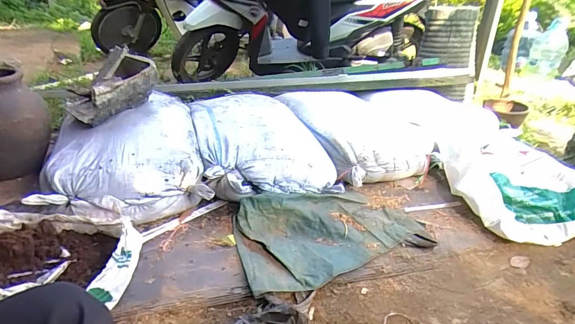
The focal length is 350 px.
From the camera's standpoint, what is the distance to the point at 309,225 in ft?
3.106

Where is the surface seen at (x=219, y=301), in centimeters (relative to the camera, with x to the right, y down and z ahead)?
(-14.1, 28.8, 72.7)

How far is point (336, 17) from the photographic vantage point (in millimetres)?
2153

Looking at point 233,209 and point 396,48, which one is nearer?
point 233,209

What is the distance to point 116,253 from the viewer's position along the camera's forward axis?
2.433 ft

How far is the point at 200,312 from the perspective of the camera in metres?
0.700

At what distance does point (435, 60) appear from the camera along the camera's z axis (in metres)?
1.790

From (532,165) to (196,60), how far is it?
1.862 metres

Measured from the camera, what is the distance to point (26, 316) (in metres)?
0.299

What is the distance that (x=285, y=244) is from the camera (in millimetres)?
882

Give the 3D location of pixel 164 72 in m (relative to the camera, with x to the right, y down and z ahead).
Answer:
(-0.874, -0.638, 2.494)

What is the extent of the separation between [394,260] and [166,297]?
546mm

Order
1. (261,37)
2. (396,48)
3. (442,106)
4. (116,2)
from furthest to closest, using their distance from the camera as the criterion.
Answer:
(261,37) > (396,48) > (116,2) > (442,106)

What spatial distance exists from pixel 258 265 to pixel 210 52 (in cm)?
161.6

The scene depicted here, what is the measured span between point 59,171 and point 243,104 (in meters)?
0.676

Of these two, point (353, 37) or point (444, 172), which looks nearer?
point (444, 172)

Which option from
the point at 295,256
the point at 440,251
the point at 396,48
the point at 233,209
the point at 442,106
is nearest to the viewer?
the point at 295,256

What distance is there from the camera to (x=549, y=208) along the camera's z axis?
1019 millimetres

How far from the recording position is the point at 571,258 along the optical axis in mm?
926

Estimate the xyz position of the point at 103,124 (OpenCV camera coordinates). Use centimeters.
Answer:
(-55.7, -11.5, 106.0)

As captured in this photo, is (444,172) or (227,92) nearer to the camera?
(444,172)

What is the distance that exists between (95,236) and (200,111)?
578mm

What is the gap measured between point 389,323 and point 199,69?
6.474 ft
